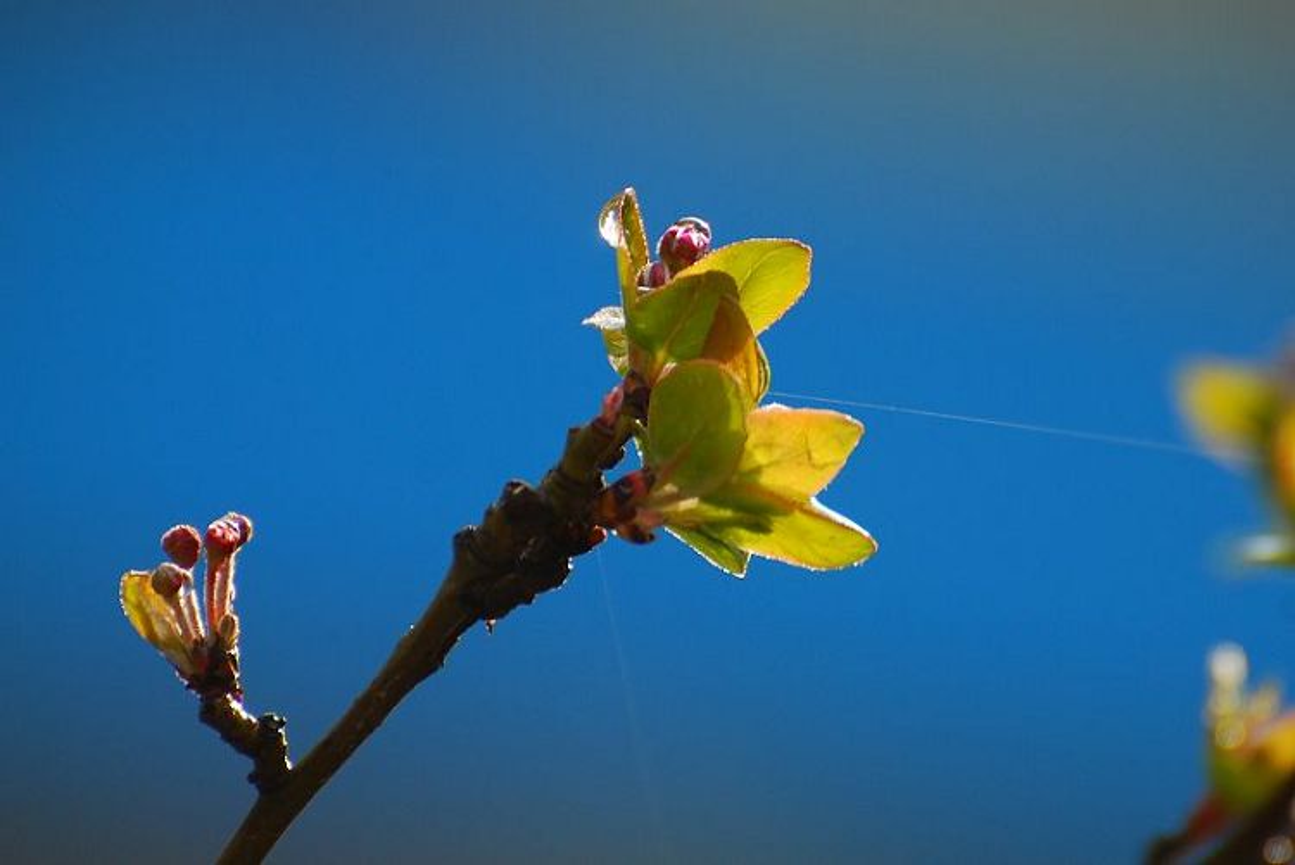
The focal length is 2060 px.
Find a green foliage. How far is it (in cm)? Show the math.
Position in the image: (720, 411)
Endpoints: (631, 190), (789, 563)
Apparent size = sqrt((789 - 631)^2 + (563 - 190)^2) = 405 px
Actual size ≈ 4.7 cm
Depth = focal length * actual size / apparent size = 2060 * 4.7 / 405 = 23.9 cm
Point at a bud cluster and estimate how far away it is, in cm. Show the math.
Position in the image: (183, 610)
Endpoints: (192, 527), (192, 688)
Apparent size = 688 - 527 = 161 px
Actual size ≈ 2.0 cm
Depth = focal length * actual size / apparent size = 2060 * 2.0 / 161 = 25.6 cm
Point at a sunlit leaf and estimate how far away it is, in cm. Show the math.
Position in the image: (777, 527)
Endpoints: (669, 511), (876, 549)
Apparent size = sqrt((876 - 669)^2 + (549 - 511)^2) = 210 px
Actual size ≈ 2.5 cm
Depth = focal length * actual size / apparent size = 2060 * 2.5 / 210 = 24.5 cm
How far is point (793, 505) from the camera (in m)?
0.240
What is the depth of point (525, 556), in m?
0.246
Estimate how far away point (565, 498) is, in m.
0.244
